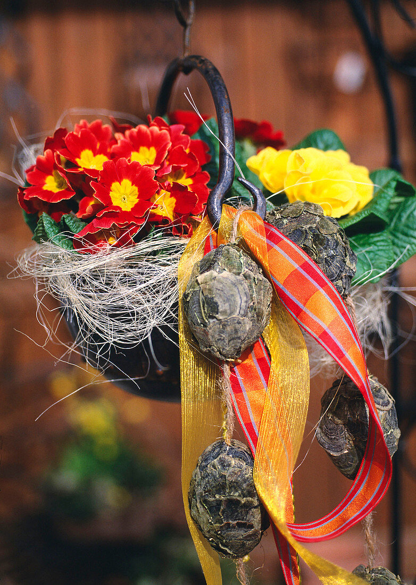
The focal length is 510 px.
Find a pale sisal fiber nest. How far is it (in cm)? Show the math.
Location: (152, 294)
Endpoints: (21, 274), (390, 329)
Size in the image = √((390 − 21)² + (329 − 274)²) = 373 px
Real size ≈ 19.0 cm
Distance from the camera = focal length × real size / size in the image = 510 × 19.0 / 373 = 26.0 cm
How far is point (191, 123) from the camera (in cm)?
34.9
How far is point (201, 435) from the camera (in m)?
0.23
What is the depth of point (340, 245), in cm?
23.2
